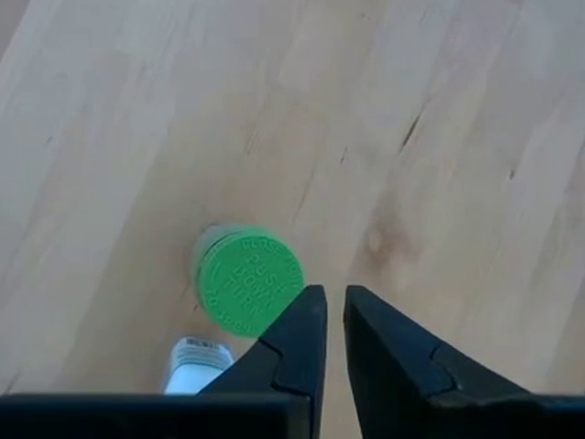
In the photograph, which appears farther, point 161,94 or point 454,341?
point 454,341

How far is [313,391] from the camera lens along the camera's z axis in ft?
0.197

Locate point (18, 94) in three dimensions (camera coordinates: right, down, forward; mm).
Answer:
(-149, -68, 243)

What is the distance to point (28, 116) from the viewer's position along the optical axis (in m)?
0.244

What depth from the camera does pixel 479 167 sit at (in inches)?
12.78

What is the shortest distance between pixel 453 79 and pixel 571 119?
106 mm

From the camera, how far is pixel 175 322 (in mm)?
266

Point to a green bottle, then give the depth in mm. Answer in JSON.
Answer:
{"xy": [247, 280], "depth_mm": 186}

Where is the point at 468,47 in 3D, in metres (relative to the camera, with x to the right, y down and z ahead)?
(0.126, -0.123, 0.322)

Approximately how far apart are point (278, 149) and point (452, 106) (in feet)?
0.431

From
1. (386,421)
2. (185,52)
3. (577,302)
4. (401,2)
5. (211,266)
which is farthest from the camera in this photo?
(577,302)

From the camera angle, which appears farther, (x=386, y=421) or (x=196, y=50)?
(x=196, y=50)

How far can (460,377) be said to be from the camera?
0.063m

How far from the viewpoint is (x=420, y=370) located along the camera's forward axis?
0.212ft

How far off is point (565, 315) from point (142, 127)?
0.339 meters

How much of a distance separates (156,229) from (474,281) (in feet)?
0.740

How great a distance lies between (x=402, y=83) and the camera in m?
0.309

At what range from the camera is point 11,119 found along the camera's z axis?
0.242 metres
